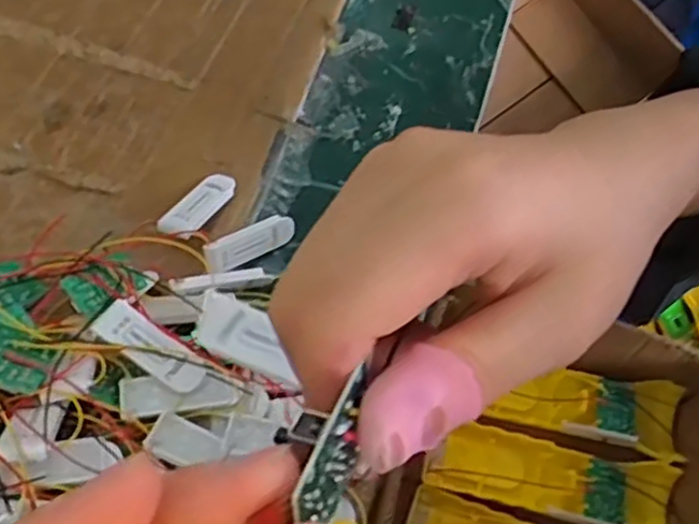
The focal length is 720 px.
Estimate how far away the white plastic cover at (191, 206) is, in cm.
43.3
